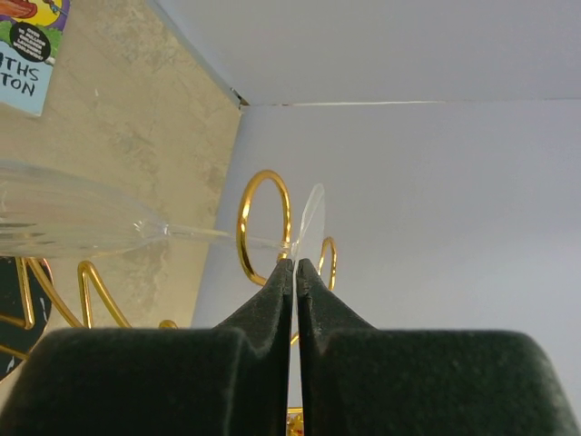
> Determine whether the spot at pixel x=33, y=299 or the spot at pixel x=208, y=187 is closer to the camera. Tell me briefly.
The spot at pixel x=33, y=299 is nearer the lens.
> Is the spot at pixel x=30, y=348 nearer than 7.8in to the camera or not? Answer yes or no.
no
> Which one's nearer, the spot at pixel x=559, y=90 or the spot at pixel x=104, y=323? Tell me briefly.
Closer: the spot at pixel x=104, y=323
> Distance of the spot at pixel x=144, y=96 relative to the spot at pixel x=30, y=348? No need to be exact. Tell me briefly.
Somewhere around 13in.
